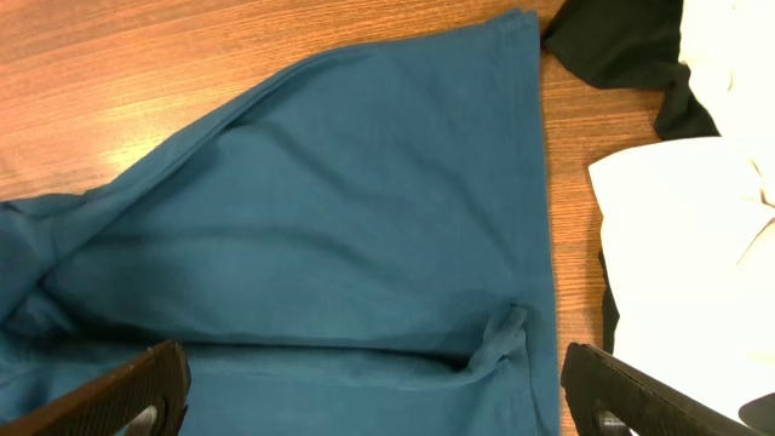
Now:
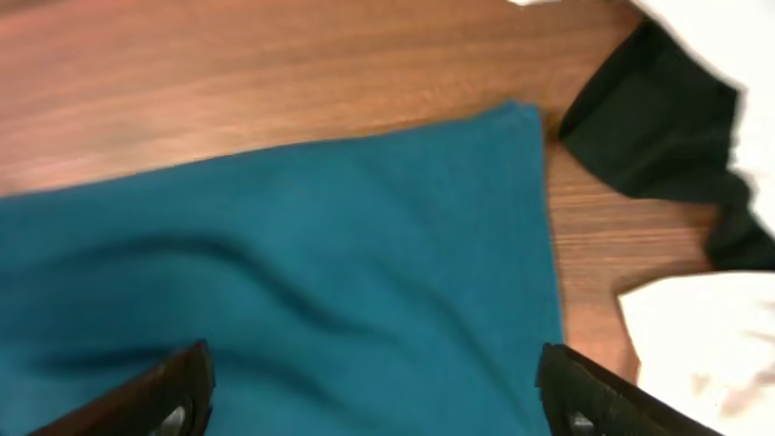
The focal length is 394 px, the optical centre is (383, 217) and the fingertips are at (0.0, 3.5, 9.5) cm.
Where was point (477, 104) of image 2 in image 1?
[481, 16]
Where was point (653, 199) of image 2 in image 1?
[616, 89]
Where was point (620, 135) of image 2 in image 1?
[592, 36]
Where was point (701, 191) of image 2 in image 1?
[654, 80]
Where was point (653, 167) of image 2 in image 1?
[617, 62]
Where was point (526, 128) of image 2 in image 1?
[527, 32]
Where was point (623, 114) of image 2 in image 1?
[595, 19]
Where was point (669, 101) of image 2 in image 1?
[631, 6]
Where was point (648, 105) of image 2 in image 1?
[615, 11]
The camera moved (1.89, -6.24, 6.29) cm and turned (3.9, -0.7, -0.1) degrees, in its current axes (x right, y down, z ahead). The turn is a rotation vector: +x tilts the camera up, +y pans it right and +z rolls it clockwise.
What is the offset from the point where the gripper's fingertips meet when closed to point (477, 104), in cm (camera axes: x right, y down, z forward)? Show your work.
Same point in image 1: (481, 16)
Lens distortion: small
Corrected for the turn = (481, 16) rotated by (-3.9, 0.7, 0.1) degrees = (483, 48)
Shift in y = 48 - 104 = -56 px
Pixels from centre = 48 - 217 = -169 px
Depth = (focal length * move down - pixels from centre * move ahead) / shift = (394 * (-6.24) - (-169) * 6.29) / (-56) = (-2458.56 - (-1063.01)) / (-56) = -1395.55 / (-56) = 24.9 cm
Right of the camera = (x - centre x) * depth / focal length = (477 - 383) * 24.9 / 394 = 5.9 cm
Down from the camera = (y - centre y) * depth / focal length = (104 - 217) * 24.9 / 394 = -7.1 cm
Offset = (right, down, depth) - fingertips = (5.9, -7.1, 24.9) - (0.0, 3.5, 9.5) = (5.9, -10.6, 15.4) cm
Between the fingers? no
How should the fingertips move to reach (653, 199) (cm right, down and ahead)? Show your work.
Same point in image 1: (616, 89)
Lens distortion: small
Corrected for the turn = (616, 89) rotated by (-3.9, 0.7, 0.1) degrees = (618, 118)
Shift in y = 118 - 199 = -81 px
Pixels from centre = 118 - 217 = -99 px
Depth = (focal length * move down - pixels from centre * move ahead) / shift = (394 * (-6.24) - (-99) * 6.29) / (-81) = (-2458.56 - (-622.71)) / (-81) = -1835.85 / (-81) = 22.7 cm
Right of the camera = (x - centre x) * depth / focal length = (653 - 383) * 22.7 / 394 = 15.6 cm
Down from the camera = (y - centre y) * depth / focal length = (199 - 217) * 22.7 / 394 = -1.0 cm
Offset = (right, down, depth) - fingertips = (15.6, -1.0, 22.7) - (0.0, 3.5, 9.5) = (15.6, -4.5, 13.2) cm
Between the fingers? no
